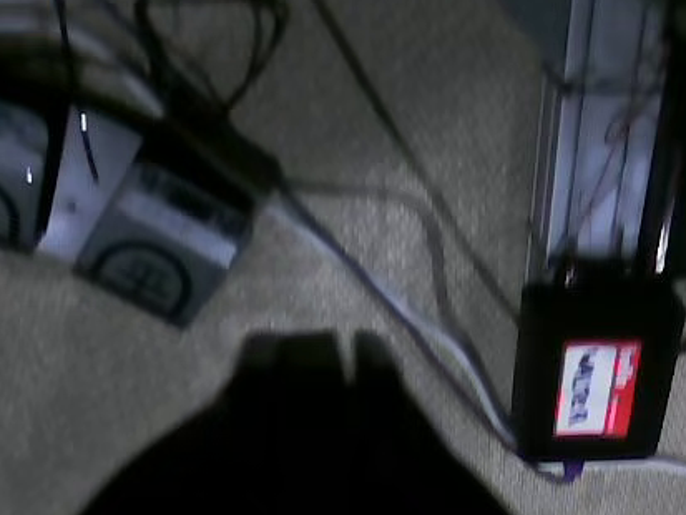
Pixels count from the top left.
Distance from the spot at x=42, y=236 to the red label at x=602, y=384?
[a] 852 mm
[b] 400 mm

[b]

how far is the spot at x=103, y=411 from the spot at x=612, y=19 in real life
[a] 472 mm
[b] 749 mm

[a]

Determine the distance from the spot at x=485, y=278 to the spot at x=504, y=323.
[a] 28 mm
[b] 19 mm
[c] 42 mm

[c]

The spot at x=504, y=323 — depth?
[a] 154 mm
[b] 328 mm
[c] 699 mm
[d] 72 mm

[c]

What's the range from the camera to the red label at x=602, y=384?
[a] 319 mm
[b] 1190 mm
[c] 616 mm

[c]

